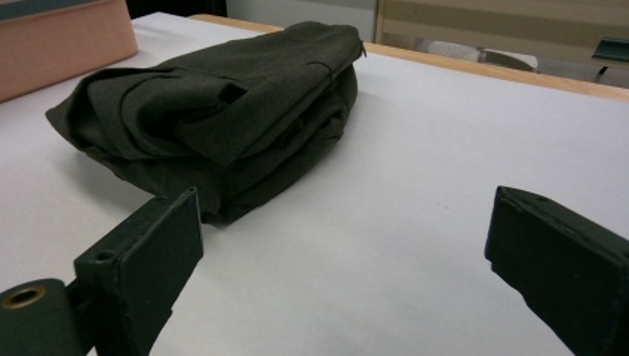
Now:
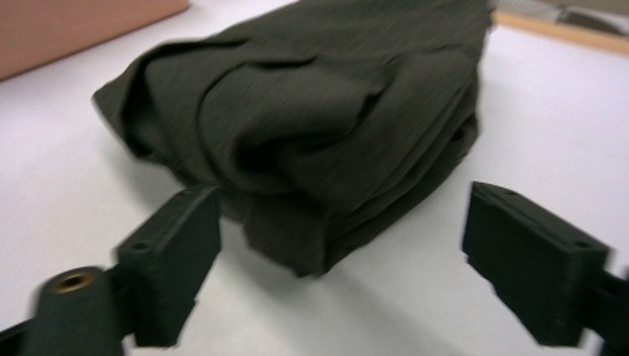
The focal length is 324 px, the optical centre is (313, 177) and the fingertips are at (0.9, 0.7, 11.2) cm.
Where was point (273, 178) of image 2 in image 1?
[175, 145]
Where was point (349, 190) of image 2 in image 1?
[224, 148]
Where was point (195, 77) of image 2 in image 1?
[121, 85]
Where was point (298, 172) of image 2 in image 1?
[187, 136]
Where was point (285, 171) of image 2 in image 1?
[181, 138]
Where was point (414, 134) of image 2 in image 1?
[274, 113]
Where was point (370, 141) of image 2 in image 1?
[238, 116]
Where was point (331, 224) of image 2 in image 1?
[226, 184]
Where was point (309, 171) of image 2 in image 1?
[194, 134]
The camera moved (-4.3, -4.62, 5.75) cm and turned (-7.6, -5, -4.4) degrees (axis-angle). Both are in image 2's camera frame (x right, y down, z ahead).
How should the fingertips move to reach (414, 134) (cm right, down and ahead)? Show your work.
Match in image 1: (274, 113)
Lens distortion: small
Without the rotation = (274, 113) rotated by (7.6, 5, 4.4) degrees = (308, 66)
Shift in x = 308 - 414 = -106 px
Pixels from centre = 308 - 313 = -5 px
Depth = (focal length * move right - pixels from centre * move ahead) / shift = (324 * (-4.3) - (-5) * 5.75) / (-106) = (-1393.2 - (-28.75)) / (-106) = -1364.45 / (-106) = 12.9 cm
Right of the camera = (x - centre x) * depth / focal length = (414 - 313) * 12.9 / 324 = 4.0 cm
Down from the camera = (y - centre y) * depth / focal length = (134 - 177) * 12.9 / 324 = -1.7 cm
From the fingertips = (right, down, depth) - fingertips = (4.0, -1.7, 12.9) - (0.9, 0.7, 11.2) = (3.1, -2.4, 1.7) cm
If I closed now, would that point be between the fingertips? no
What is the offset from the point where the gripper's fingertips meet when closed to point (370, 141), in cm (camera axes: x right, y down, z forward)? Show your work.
Match in image 1: (238, 116)
Lens distortion: small
Without the rotation = (238, 116) rotated by (7.6, 5, 4.4) degrees = (272, 67)
Shift in x = 272 - 370 = -98 px
Pixels from centre = 272 - 313 = -41 px
Depth = (focal length * move right - pixels from centre * move ahead) / shift = (324 * (-4.3) - (-41) * 5.75) / (-98) = (-1393.2 - (-235.75)) / (-98) = -1157.45 / (-98) = 11.8 cm
Right of the camera = (x - centre x) * depth / focal length = (370 - 313) * 11.8 / 324 = 2.1 cm
Down from the camera = (y - centre y) * depth / focal length = (141 - 177) * 11.8 / 324 = -1.3 cm
From the fingertips = (right, down, depth) - fingertips = (2.1, -1.3, 11.8) - (0.9, 0.7, 11.2) = (1.2, -2.0, 0.6) cm
If I closed now, would that point be between the fingertips? maybe
